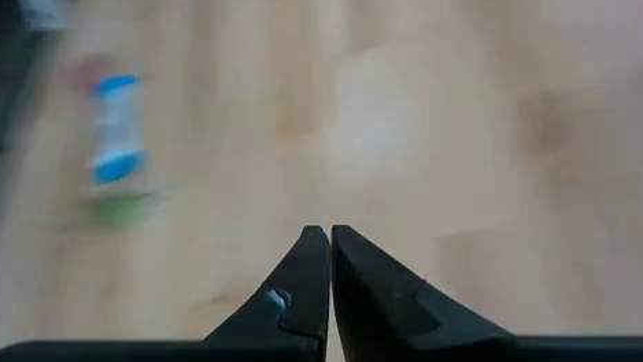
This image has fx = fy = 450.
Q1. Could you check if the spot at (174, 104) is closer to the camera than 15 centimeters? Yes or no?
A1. No.

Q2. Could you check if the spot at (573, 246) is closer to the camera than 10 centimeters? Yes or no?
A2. No.

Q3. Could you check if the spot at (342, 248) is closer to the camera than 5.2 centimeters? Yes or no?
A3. No.

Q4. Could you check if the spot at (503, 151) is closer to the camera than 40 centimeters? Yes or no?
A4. Yes.

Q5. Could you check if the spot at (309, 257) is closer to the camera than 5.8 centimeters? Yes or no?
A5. No.

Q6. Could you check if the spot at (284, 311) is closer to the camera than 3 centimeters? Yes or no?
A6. No.

